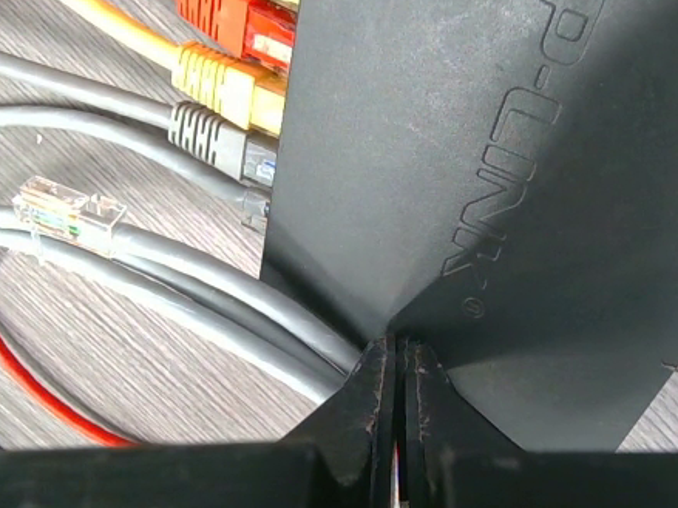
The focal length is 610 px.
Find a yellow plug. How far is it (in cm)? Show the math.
Position in the image: (238, 90)
Edge pixels: (174, 68), (283, 109)
Apparent size = sqrt((283 - 174)**2 + (109 - 68)**2) = 116 px
Actual size ~ 2.8 cm
Depth = focal length * actual size / apparent size = 610 * 2.8 / 116 = 14.7 cm
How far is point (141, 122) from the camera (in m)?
0.176
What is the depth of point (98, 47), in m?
0.171
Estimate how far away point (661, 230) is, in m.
0.119
